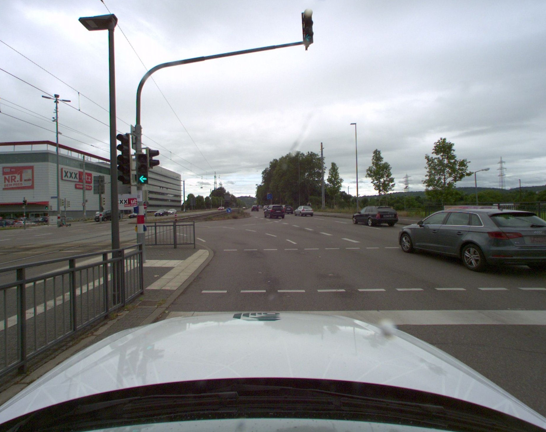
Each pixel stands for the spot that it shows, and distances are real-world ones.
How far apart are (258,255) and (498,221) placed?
609 cm

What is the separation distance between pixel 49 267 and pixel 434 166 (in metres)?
27.3

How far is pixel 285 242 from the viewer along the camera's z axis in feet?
39.9

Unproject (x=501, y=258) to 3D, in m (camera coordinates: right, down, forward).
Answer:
(4.69, 0.86, 6.33)

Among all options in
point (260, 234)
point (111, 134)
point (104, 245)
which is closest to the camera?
point (111, 134)

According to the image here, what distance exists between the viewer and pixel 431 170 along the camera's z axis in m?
26.2

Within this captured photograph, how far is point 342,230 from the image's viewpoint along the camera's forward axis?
17976 mm

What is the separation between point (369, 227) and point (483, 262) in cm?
1289

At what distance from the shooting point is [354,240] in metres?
12.7

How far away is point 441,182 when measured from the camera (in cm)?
2557

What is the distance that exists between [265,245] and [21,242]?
41.5ft

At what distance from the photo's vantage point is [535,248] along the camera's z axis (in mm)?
6002

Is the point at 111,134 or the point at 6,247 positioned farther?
the point at 6,247

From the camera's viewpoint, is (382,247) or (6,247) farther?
(6,247)

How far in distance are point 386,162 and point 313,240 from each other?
27.1m

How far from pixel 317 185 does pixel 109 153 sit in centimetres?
5999

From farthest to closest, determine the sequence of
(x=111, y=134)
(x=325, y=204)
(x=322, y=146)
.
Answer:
(x=325, y=204) → (x=322, y=146) → (x=111, y=134)

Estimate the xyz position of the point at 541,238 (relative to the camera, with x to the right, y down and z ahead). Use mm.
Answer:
(5254, 426, 6057)

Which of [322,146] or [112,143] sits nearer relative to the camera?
[112,143]

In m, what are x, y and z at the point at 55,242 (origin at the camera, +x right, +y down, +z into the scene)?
(-10.51, 1.29, 13.07)

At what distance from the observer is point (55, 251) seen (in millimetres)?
10360

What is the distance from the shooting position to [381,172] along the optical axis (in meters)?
34.4

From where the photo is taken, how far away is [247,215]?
36840mm
